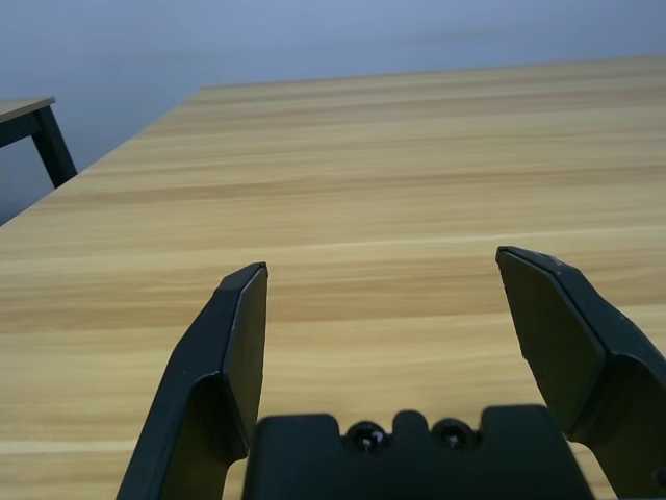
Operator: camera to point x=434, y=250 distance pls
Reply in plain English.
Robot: In this image, the depth of point x=434, y=250 is roughly 10.5 inches.
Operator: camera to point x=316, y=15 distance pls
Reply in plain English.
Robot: In this image, the depth of point x=316, y=15 is roughly 26.5 inches.
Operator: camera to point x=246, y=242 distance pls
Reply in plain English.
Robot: In this image, the depth of point x=246, y=242 is roughly 11.5 inches.
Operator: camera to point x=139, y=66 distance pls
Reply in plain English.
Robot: In this image, the depth of point x=139, y=66 is roughly 28.9 inches.
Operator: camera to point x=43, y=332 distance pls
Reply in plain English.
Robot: In this image, the depth of point x=43, y=332 is roughly 8.8 inches.
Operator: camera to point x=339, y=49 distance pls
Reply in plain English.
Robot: In this image, the depth of point x=339, y=49 is roughly 27.4 inches.
